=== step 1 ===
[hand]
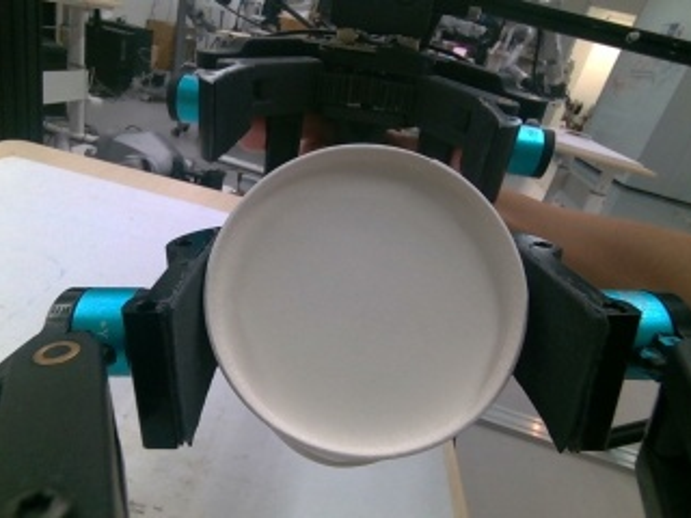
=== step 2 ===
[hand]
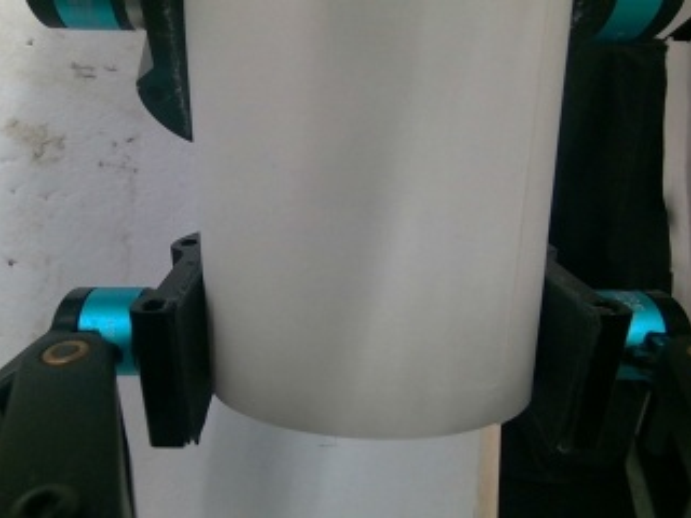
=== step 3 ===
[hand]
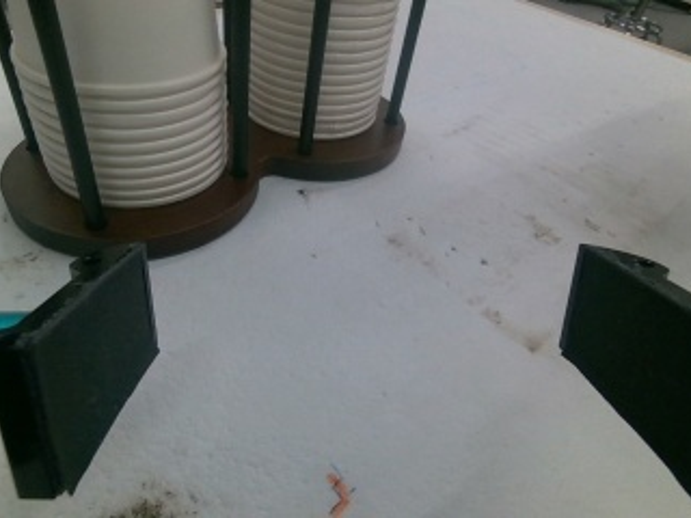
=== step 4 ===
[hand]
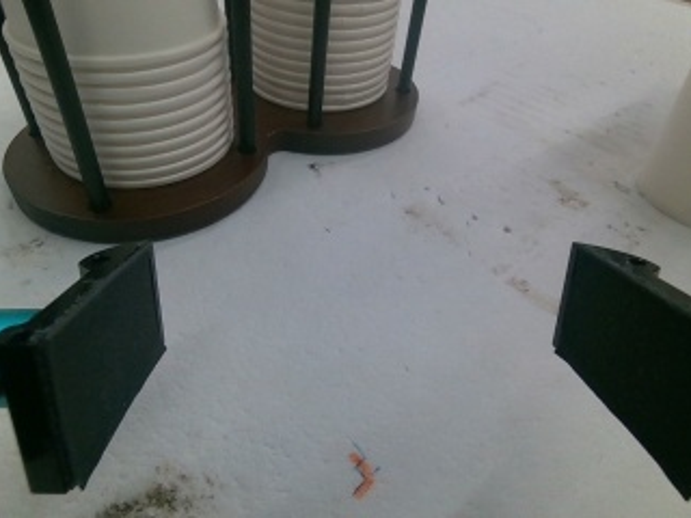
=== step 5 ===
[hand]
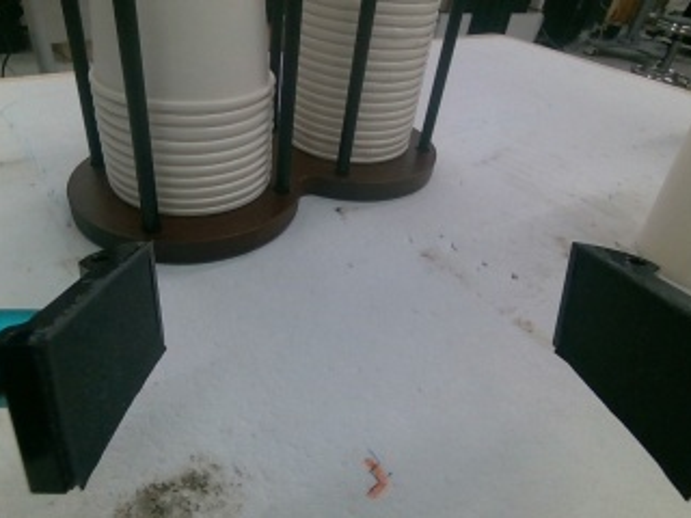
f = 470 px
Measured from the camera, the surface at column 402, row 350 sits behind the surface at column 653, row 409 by 0.089 meters.
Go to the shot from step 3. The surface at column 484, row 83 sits 0.366 meters from the camera.
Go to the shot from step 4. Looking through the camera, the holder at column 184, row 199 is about 0.171 meters away.
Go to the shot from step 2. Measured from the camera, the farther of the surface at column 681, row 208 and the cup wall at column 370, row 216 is the surface at column 681, row 208.
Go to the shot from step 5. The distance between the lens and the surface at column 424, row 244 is 0.224 meters.
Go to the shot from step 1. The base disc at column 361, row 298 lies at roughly 0.085 meters from the camera.
